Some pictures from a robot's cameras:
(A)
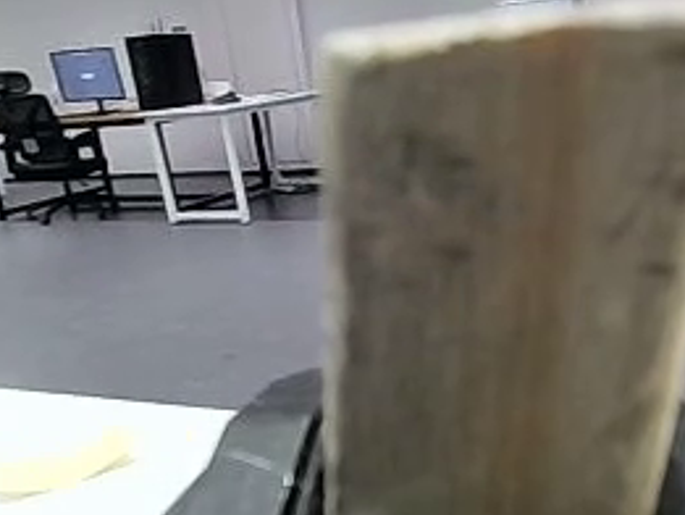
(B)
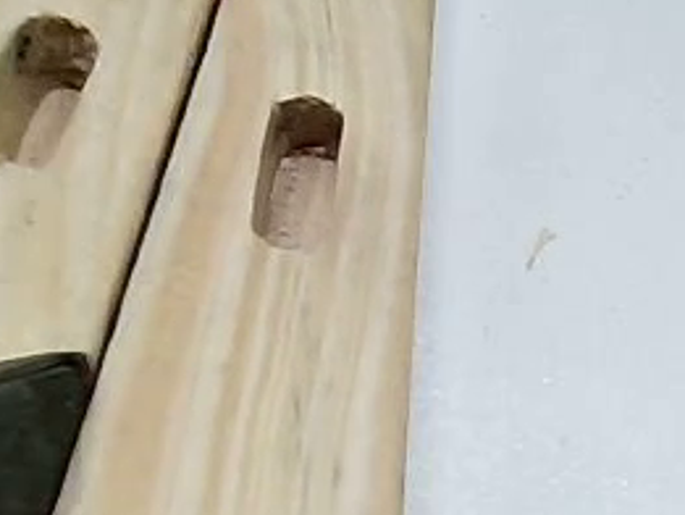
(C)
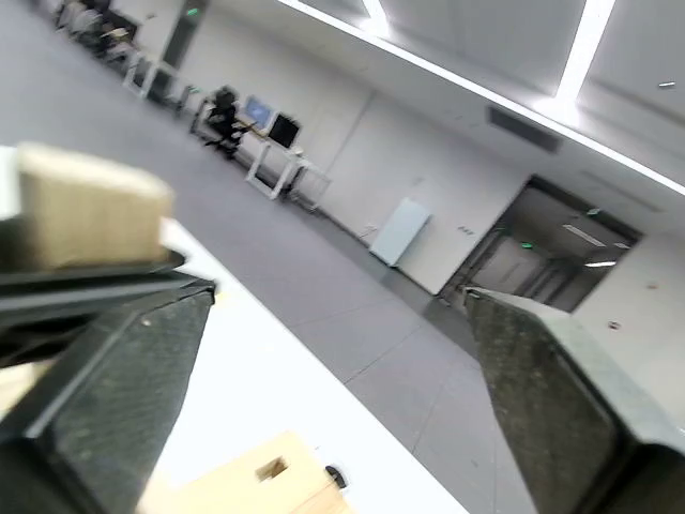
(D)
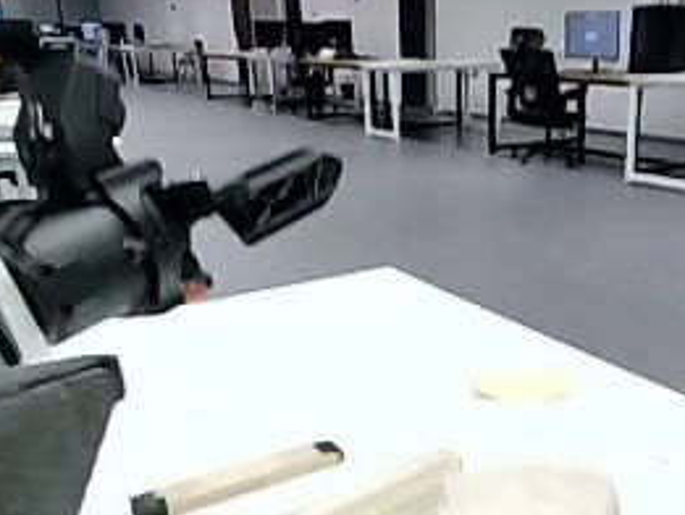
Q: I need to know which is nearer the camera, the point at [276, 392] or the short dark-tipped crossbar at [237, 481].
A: short dark-tipped crossbar at [237, 481]
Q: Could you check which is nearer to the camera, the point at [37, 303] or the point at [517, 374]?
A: point at [37, 303]
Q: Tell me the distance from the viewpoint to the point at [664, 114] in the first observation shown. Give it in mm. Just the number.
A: 52
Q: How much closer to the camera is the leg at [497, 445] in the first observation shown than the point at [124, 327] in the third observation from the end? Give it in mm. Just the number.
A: 48
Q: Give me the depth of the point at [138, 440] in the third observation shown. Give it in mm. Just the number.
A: 64
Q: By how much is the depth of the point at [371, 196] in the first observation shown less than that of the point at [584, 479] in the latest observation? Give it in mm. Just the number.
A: 35
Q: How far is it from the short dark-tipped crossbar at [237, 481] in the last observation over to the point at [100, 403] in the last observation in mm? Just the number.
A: 441
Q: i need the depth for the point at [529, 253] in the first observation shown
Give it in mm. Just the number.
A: 55
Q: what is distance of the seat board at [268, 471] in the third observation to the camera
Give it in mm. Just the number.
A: 278
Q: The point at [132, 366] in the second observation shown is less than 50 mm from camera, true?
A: no
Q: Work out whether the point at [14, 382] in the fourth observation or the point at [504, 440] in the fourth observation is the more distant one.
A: point at [504, 440] in the fourth observation
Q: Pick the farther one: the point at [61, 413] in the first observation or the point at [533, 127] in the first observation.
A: point at [61, 413] in the first observation
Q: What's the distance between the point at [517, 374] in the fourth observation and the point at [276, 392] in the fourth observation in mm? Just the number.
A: 204
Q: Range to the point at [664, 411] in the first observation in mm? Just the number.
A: 56
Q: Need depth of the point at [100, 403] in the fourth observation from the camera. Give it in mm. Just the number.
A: 95
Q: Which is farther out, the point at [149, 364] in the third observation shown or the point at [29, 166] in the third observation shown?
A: point at [29, 166] in the third observation shown
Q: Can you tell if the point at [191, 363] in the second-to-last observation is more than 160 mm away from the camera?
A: no
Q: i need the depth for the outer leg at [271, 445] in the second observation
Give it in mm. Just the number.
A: 96
